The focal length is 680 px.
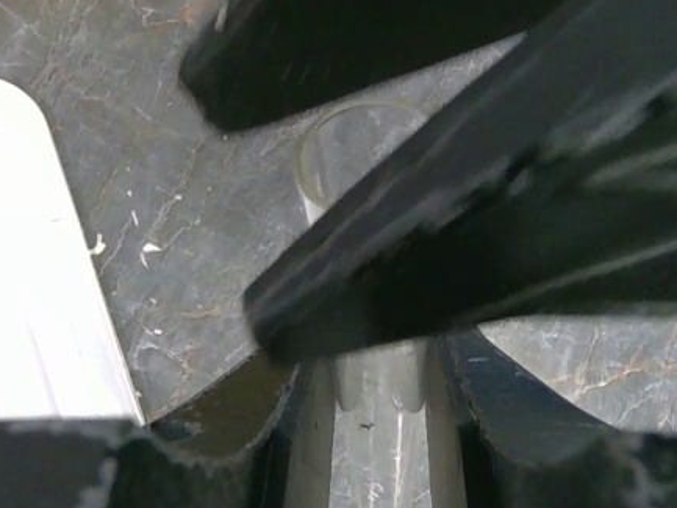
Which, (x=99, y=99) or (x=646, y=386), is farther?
(x=646, y=386)

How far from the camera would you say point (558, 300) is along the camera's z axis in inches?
2.75

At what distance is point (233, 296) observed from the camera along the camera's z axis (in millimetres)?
357

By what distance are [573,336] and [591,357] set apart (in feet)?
0.055

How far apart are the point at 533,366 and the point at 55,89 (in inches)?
11.75

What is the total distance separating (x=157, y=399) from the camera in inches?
13.63

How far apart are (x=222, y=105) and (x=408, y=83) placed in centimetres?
32.0

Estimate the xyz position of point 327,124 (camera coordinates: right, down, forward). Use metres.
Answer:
(-0.005, -0.072, 0.373)

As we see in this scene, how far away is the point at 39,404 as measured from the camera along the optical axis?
33.2 centimetres

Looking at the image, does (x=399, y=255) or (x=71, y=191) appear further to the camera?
(x=71, y=191)

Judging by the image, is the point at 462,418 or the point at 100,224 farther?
the point at 100,224

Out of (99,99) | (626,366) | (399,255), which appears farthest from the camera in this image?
(626,366)

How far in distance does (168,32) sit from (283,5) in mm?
319

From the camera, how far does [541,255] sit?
61 millimetres

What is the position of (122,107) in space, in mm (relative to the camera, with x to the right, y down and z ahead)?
(-112, -77, 358)

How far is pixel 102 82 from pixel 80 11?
0.040 meters

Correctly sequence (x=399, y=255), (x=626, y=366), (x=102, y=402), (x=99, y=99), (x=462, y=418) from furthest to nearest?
(x=626, y=366) → (x=99, y=99) → (x=102, y=402) → (x=462, y=418) → (x=399, y=255)

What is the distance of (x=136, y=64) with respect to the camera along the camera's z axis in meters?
0.361

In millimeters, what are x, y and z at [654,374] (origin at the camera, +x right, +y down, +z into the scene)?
(190, 73, 397)

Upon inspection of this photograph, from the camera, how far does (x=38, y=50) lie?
0.353 m

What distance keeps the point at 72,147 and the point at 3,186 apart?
0.037 meters

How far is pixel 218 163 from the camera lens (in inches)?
14.31

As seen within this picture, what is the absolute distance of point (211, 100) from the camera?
82 millimetres
